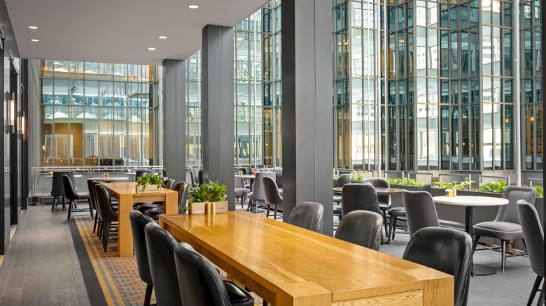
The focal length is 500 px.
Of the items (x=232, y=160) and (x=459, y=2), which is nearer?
(x=232, y=160)

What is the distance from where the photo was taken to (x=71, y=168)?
52.2 ft

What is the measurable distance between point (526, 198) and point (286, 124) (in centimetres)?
313

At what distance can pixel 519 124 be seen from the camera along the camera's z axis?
7.73m

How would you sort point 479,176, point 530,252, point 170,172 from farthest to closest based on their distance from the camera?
point 170,172 > point 479,176 > point 530,252

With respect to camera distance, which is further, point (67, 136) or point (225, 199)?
point (67, 136)

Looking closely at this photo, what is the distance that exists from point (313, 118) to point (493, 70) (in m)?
15.0

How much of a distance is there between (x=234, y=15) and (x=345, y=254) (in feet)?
18.4

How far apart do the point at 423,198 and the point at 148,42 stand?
19.8 feet

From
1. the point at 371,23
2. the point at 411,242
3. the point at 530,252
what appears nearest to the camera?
the point at 411,242

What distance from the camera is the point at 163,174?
456 inches

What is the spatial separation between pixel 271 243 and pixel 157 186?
4.65 m

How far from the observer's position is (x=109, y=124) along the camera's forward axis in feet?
69.1

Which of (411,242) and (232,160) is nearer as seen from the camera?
(411,242)

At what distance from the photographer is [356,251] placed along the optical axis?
2662mm

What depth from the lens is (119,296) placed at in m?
4.58

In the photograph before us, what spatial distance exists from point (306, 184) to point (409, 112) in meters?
15.3

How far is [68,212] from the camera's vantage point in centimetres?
1027

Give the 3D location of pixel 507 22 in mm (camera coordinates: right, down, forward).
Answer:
(8373, -4668, 17781)

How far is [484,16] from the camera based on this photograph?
58.5ft

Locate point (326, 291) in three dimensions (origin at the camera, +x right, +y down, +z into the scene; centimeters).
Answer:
(20, 52, 184)

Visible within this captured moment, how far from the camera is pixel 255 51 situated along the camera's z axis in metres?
20.5

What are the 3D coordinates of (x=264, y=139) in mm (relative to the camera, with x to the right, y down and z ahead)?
(-378, -590, 21484)
